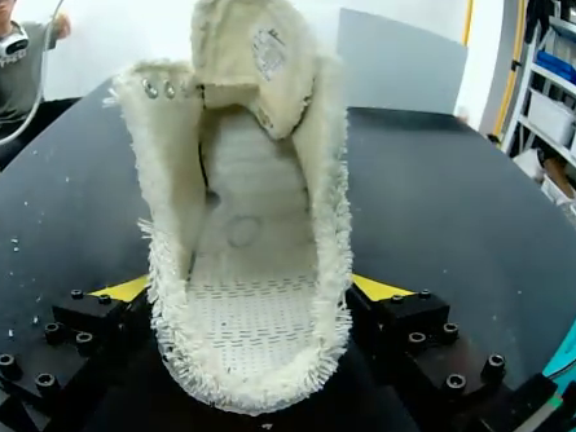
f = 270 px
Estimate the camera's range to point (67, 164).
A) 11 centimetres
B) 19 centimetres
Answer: B
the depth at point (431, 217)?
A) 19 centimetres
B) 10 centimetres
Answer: A
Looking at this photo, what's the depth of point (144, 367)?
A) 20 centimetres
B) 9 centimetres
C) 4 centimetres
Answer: B
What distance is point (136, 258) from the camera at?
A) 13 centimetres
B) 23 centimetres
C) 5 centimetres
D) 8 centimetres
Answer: A
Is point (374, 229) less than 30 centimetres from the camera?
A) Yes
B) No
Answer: A
